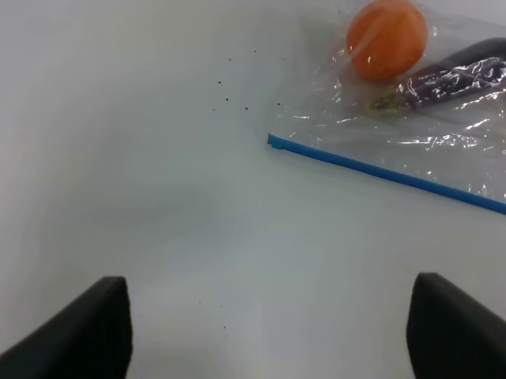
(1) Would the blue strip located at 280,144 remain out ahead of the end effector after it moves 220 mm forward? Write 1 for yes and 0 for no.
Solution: 1
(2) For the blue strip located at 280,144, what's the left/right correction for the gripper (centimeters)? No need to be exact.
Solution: 2 cm to the right.
